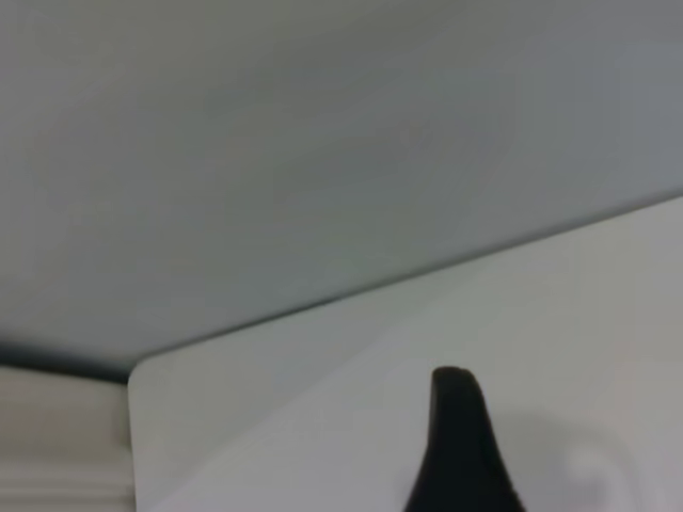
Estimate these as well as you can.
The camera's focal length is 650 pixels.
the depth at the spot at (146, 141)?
The depth is 400 mm.
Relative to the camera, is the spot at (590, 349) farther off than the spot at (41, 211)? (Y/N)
Y
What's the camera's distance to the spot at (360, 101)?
Its depth is about 406 mm.
